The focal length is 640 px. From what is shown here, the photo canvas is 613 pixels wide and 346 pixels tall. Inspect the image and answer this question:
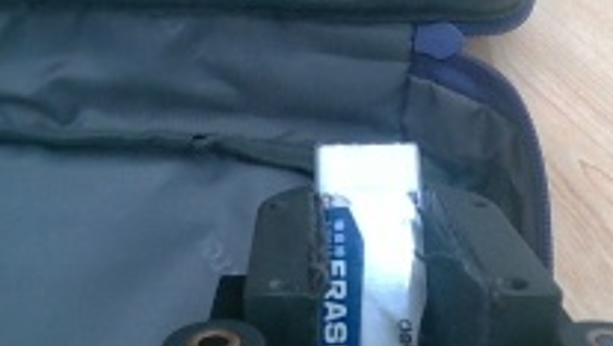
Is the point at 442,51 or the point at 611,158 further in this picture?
the point at 611,158

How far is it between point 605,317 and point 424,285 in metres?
0.107

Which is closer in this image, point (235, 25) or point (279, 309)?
point (279, 309)

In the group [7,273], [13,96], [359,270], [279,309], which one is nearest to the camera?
[279,309]

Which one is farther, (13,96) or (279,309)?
(13,96)

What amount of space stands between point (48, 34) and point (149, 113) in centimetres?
3.6

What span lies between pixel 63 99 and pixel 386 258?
0.134 meters

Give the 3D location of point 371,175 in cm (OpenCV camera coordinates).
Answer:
(1.1, 0.1, 10.3)

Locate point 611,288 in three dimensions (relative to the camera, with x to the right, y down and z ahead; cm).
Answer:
(8.7, 3.3, 18.1)

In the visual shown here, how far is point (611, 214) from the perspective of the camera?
19.2 cm

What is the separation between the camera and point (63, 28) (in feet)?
0.612

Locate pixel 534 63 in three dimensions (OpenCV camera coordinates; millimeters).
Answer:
(78, -37, 219)

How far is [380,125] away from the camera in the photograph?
0.624 feet

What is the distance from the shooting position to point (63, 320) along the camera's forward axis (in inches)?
6.53

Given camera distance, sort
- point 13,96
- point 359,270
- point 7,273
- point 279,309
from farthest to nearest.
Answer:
point 13,96, point 7,273, point 359,270, point 279,309

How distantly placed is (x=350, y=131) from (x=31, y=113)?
9.6cm

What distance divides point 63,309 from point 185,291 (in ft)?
0.105

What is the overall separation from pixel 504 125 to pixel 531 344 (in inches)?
4.05

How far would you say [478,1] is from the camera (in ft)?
0.566

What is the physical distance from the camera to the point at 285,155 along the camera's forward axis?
0.620 feet

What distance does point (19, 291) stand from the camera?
0.170m

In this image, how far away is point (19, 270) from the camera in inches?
6.84

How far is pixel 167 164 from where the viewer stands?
19.0 cm
